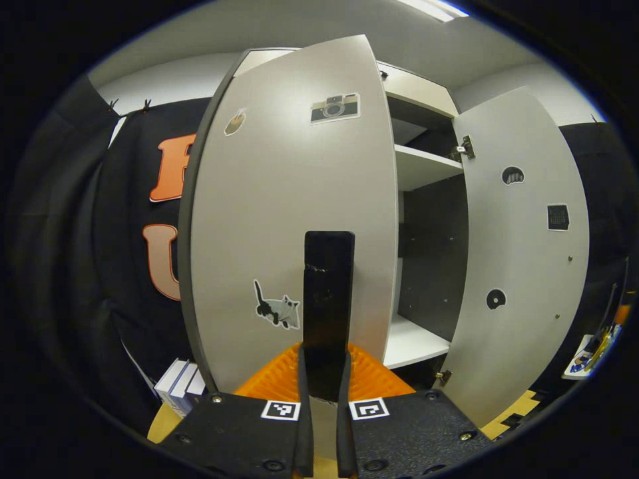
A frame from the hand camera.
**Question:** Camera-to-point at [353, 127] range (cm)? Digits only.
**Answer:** 17.4

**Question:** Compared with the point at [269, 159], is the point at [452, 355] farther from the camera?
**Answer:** yep

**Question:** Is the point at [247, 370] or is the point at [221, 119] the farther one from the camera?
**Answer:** point at [221, 119]

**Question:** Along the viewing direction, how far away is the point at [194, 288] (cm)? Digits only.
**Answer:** 20.5

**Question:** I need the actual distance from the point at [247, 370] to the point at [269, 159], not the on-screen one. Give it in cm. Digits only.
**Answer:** 25.0

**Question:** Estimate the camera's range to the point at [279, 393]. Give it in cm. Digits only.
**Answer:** 7.4

